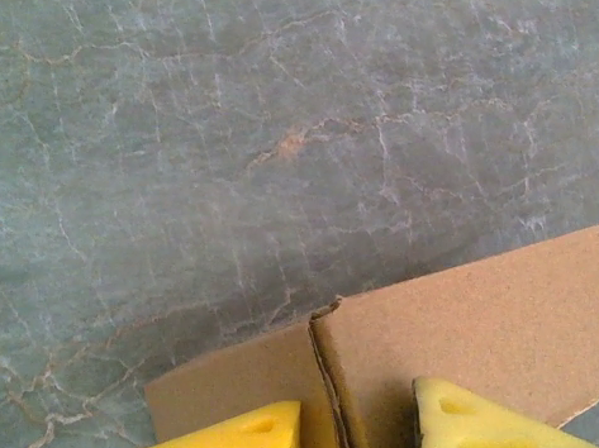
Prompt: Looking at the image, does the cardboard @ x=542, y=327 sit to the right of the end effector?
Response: yes

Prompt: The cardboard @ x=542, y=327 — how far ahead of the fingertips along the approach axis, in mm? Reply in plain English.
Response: Ignoring sideways offset, the cardboard @ x=542, y=327 is ahead of the fingertips along the tool axis by 31 millimeters.

